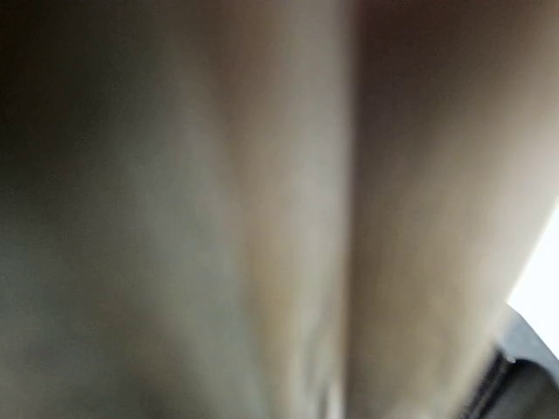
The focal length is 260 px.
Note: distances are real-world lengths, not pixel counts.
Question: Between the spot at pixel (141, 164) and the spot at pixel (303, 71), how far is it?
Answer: Somewhere around 5.3 cm.

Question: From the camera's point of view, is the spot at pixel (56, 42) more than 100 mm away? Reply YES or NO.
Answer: NO

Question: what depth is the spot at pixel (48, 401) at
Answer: 6.8 cm.

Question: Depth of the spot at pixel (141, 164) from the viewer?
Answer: 7.2 cm or so.

